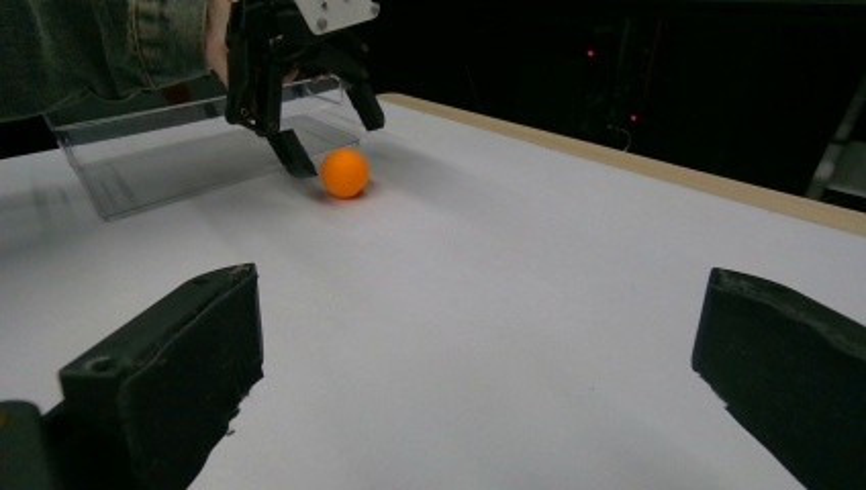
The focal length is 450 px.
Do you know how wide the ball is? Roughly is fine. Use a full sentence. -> To grasp the ball, the gripper must open about 40 millimeters.
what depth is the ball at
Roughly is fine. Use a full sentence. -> The ball is at a depth of 360 millimeters.
